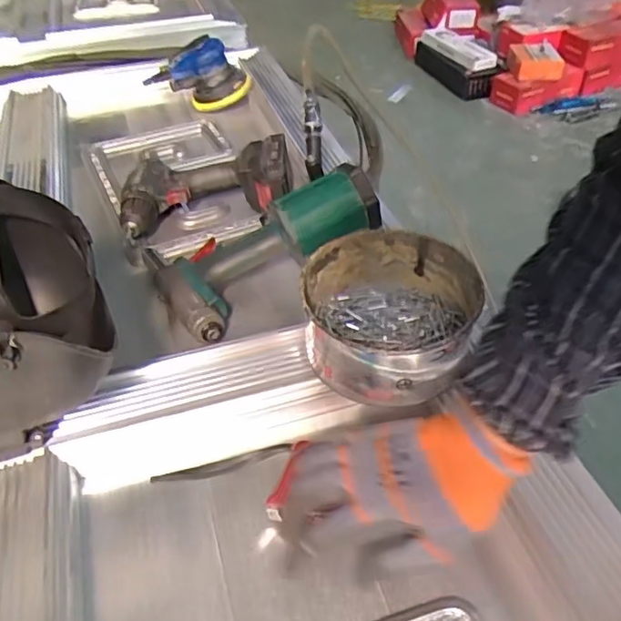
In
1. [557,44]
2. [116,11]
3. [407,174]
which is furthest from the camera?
[557,44]

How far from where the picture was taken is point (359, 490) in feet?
1.329

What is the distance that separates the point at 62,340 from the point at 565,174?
2043mm

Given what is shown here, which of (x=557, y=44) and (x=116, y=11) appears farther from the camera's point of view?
(x=557, y=44)

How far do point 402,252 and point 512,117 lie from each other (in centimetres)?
189.2

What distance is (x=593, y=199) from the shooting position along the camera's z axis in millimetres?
363

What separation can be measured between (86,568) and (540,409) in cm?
36.7

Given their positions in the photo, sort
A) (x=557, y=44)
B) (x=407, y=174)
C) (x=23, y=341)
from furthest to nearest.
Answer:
(x=557, y=44) > (x=407, y=174) > (x=23, y=341)

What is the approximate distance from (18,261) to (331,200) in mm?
335

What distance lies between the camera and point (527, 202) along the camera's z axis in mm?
2038

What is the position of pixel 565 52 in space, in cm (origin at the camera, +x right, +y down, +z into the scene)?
(94.2, -95.6, 223.7)

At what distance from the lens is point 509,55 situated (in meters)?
2.284

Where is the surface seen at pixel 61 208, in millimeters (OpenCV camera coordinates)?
(-212, -87, 515)

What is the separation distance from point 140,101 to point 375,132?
0.709 m

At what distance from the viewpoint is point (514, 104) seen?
2245mm

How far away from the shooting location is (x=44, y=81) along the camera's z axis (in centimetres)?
112.4

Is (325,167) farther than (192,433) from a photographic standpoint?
Yes

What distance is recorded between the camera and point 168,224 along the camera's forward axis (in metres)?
0.815

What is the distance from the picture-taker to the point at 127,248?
765 mm

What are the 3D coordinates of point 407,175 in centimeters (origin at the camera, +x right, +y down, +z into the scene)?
(32.4, -45.1, 201.7)

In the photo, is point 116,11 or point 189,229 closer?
point 189,229

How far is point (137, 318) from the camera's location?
70.0cm

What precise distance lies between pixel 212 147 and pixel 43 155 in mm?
265
